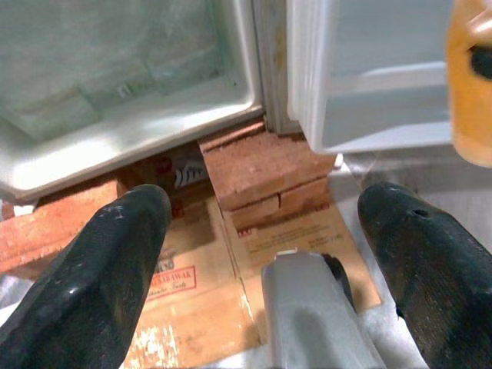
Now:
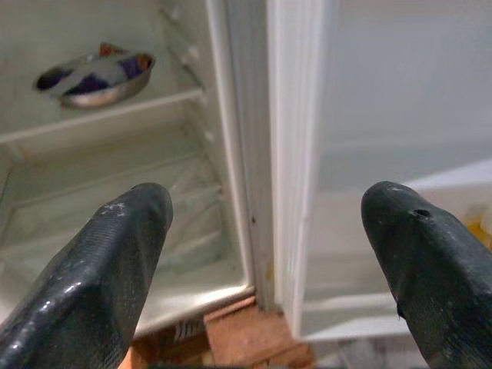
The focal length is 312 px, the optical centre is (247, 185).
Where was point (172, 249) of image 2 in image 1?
[149, 50]
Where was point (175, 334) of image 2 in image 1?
[176, 179]
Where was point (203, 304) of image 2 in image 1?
[197, 125]
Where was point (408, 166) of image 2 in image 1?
out of view
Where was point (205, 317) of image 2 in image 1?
[201, 145]
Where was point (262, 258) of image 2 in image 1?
[269, 24]
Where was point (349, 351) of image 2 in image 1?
hidden
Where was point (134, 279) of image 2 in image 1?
on the gripper
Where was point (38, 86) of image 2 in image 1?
out of view
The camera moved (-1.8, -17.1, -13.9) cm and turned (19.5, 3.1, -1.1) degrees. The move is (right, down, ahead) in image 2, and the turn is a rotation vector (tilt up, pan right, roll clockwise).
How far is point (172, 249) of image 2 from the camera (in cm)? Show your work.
In image 1: (149, 50)
Lens distortion: small
Without the rotation = (149, 50) rotated by (-19.5, -3.1, 1.1) degrees = (140, 161)
Disparity in y = 161 − 249 = -88 px
Pixels from centre = 161 − 185 = -24 px
Depth = (focal length × move down − pixels from centre × move ahead) / disparity = (312 × (-17.1) − (-24) × (-13.9)) / (-88) = (-5335.2 − 333.6) / (-88) = -5668.8 / (-88) = 64.4 cm
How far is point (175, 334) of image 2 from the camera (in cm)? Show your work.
In image 1: (176, 179)
Lens distortion: small
Without the rotation = (176, 179) rotated by (-19.5, -3.1, 1.1) degrees = (153, 288)
Disparity in y = 288 − 334 = -46 px
Pixels from centre = 288 − 185 = 103 px
Depth = (focal length × move down − pixels from centre × move ahead) / disparity = (312 × (-17.1) − 103 × (-13.9)) / (-46) = (-5335.2 − (-1431.7)) / (-46) = -3903.5 / (-46) = 84.9 cm
